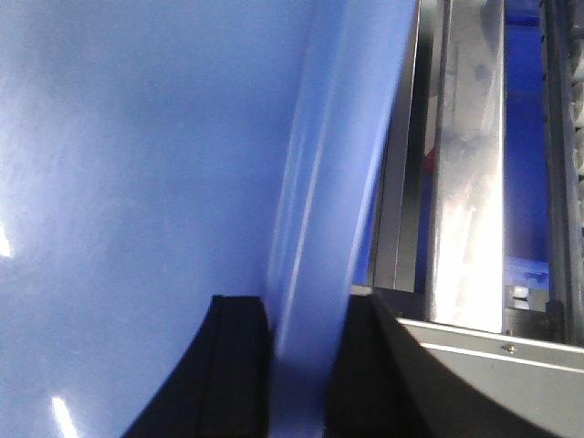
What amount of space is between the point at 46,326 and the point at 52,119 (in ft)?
0.25

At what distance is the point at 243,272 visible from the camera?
0.16 meters

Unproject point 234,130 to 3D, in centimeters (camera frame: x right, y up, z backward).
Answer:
(-2.1, 2.7, -16.5)

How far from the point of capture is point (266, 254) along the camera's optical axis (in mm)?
158

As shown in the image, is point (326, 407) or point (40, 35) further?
point (40, 35)

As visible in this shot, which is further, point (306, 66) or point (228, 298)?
point (306, 66)

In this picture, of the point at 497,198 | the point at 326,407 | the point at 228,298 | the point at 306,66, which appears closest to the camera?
the point at 326,407

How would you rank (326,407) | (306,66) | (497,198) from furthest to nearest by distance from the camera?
(497,198) → (306,66) → (326,407)

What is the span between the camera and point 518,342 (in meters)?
0.22

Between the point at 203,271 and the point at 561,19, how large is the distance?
0.32 m

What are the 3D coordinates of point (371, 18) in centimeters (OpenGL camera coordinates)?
(1.6, 3.8, -9.2)

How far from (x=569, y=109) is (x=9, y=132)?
316mm

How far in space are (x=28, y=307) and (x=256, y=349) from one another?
0.386ft

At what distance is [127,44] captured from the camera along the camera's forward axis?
165mm

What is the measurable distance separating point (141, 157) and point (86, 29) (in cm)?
5.2

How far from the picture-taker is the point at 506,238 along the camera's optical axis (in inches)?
9.14

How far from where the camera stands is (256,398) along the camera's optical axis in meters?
0.07

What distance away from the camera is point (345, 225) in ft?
0.29

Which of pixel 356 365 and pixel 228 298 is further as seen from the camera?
pixel 228 298

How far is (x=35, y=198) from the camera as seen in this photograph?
161 millimetres

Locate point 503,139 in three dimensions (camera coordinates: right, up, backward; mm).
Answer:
(116, 36, -248)

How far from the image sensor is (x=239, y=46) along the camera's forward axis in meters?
0.17

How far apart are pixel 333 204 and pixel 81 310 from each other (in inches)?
4.60
